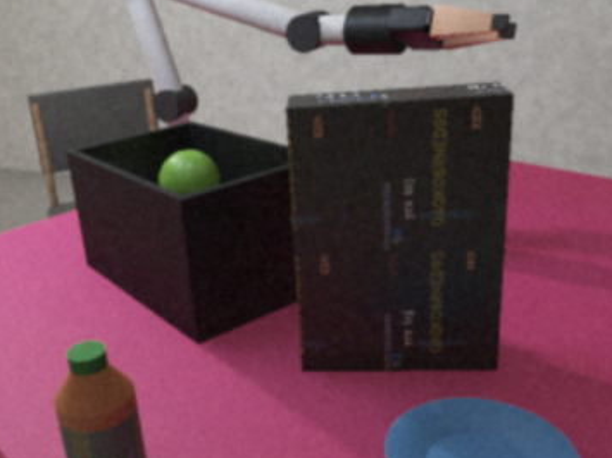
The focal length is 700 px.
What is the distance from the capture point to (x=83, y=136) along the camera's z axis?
2343 millimetres

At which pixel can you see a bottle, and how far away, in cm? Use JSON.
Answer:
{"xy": [100, 431], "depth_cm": 51.2}

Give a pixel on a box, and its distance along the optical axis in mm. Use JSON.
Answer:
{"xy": [400, 226], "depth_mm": 647}

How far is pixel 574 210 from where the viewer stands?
3.542 ft

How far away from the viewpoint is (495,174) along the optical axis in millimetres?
627

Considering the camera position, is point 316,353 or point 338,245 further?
point 316,353

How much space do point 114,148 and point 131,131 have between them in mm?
1503

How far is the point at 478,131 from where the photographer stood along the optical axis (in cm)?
61.3

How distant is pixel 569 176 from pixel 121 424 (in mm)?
939

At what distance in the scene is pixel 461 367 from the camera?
701mm

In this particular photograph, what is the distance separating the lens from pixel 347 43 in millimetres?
1000

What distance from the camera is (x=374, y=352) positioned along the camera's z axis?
2.290ft

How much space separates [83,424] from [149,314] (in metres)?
0.333

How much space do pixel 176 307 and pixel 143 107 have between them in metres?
1.736

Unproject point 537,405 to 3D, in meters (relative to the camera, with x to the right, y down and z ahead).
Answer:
(0.204, 0.158, 0.650)

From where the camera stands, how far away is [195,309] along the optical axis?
75.1 cm

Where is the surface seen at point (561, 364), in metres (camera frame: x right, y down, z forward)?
(0.245, 0.131, 0.710)
